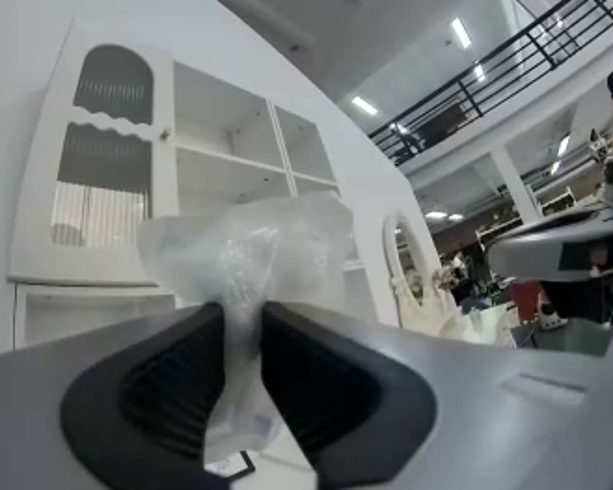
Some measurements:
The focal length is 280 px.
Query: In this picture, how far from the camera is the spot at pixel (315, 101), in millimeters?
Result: 1915mm
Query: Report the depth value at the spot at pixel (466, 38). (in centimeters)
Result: 446.8cm
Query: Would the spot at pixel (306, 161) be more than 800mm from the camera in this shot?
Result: Yes
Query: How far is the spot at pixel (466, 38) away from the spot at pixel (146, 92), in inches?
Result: 256.9in
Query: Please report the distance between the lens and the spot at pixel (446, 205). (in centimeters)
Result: 635.3cm
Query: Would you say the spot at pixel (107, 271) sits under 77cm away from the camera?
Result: Yes
